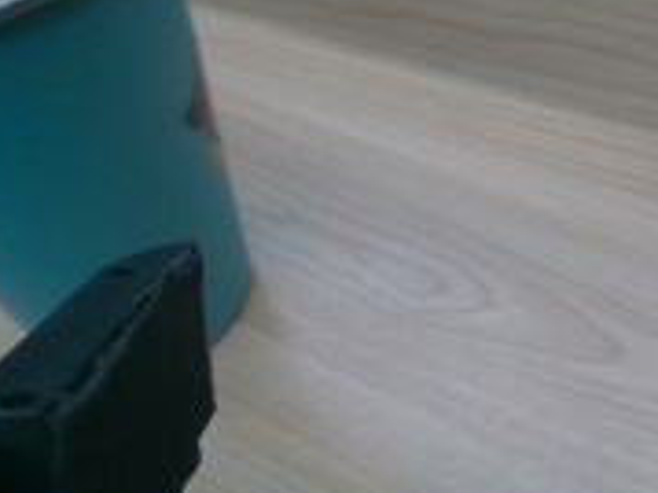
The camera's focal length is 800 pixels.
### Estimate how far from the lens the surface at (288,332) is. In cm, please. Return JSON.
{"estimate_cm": 22}

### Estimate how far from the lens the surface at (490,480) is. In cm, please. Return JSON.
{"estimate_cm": 18}

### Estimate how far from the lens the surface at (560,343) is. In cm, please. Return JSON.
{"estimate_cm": 20}

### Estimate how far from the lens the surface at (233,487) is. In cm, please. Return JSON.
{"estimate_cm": 19}

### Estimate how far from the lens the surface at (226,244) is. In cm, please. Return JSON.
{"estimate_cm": 21}

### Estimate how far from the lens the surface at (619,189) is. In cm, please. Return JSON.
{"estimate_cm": 23}

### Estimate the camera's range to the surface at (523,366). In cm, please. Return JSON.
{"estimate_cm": 20}

